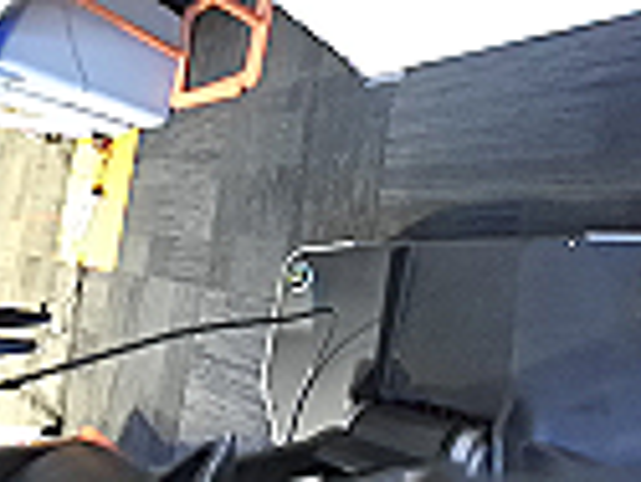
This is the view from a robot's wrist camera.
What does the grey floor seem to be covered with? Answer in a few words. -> Grey carpet tiles, it seems
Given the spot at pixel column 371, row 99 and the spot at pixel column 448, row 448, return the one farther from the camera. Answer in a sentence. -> The spot at pixel column 371, row 99 sits farther back.
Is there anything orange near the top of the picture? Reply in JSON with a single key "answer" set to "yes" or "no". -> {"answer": "yes"}
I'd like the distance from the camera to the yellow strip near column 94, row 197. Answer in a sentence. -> The depth is 1.935 m.
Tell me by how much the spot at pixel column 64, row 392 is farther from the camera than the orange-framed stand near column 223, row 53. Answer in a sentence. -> The spot at pixel column 64, row 392 is farther by 0.379 m.
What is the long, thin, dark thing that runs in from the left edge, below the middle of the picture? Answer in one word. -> Cable
